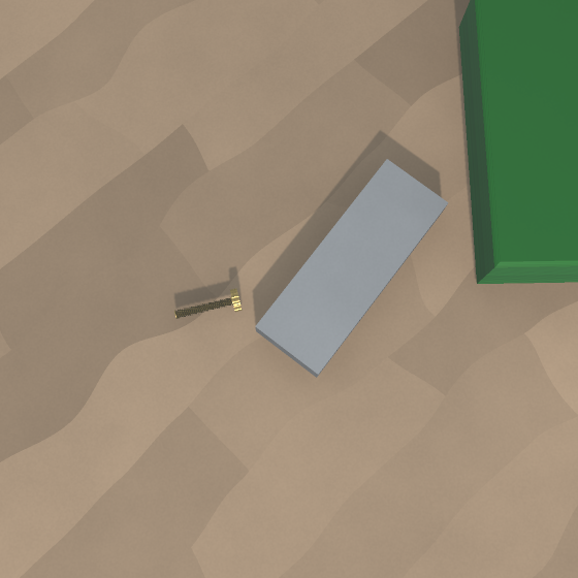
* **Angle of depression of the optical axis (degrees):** 78
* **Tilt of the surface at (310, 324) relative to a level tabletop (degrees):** 0
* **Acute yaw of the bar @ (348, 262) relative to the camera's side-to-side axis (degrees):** 53
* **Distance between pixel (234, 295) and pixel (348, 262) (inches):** 1.4
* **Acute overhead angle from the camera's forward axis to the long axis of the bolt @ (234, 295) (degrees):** 72
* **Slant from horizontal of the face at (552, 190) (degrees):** 0
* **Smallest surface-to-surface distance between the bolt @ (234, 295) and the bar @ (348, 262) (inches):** 0.3
